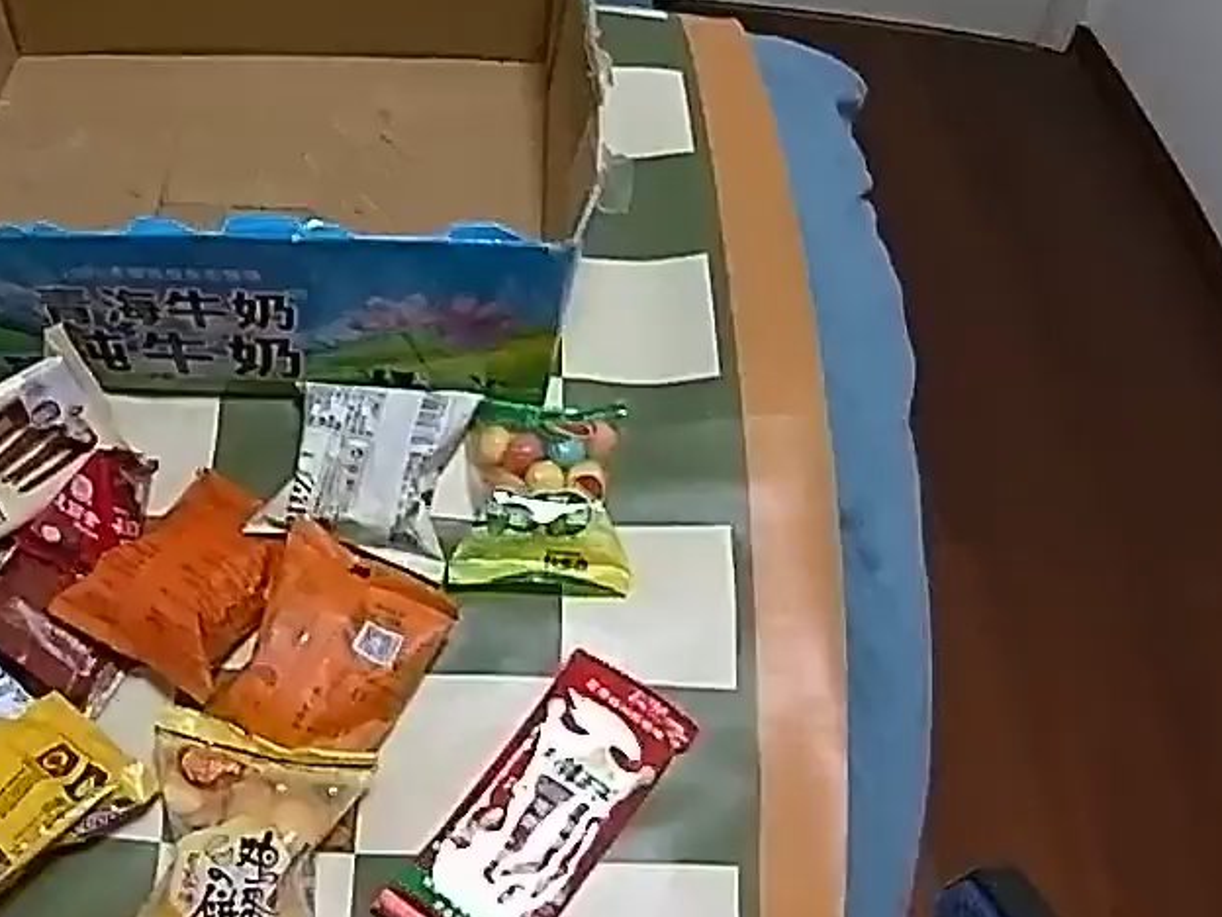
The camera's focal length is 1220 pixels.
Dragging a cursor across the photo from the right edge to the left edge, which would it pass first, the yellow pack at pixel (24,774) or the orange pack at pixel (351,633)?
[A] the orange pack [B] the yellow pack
A

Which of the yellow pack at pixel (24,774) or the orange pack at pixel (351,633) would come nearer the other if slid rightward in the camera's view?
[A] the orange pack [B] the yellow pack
B

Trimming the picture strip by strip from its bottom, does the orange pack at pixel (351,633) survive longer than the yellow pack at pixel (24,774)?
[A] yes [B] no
A

